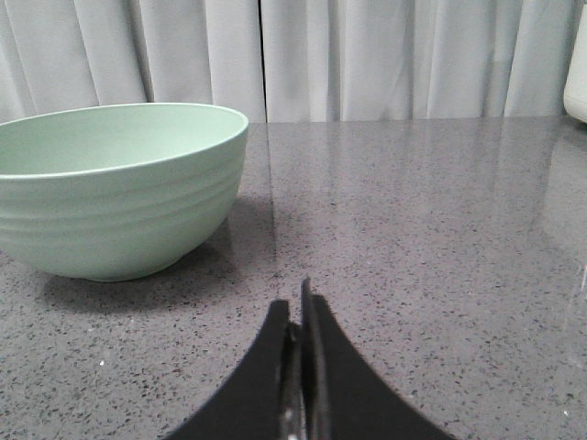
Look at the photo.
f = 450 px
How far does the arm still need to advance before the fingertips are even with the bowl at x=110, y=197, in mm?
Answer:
124 millimeters
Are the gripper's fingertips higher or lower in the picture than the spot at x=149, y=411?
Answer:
higher
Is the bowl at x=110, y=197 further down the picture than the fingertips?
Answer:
no
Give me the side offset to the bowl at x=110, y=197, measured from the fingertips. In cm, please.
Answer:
9.7 centimeters to the left
